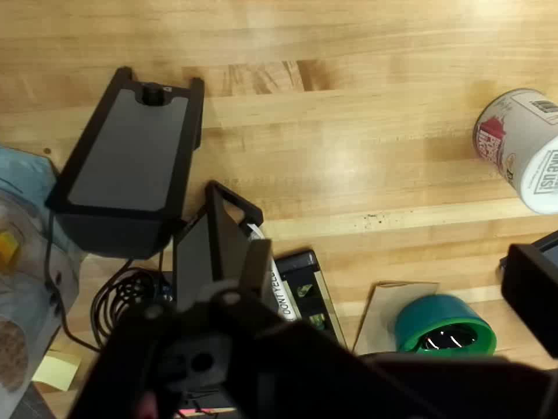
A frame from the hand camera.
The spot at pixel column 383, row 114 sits 14.7 inches from the camera.
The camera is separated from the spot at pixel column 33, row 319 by 13.5 inches.
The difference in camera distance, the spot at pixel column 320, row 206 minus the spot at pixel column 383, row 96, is 2.4 inches.
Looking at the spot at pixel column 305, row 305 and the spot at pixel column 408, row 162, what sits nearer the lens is the spot at pixel column 408, row 162.
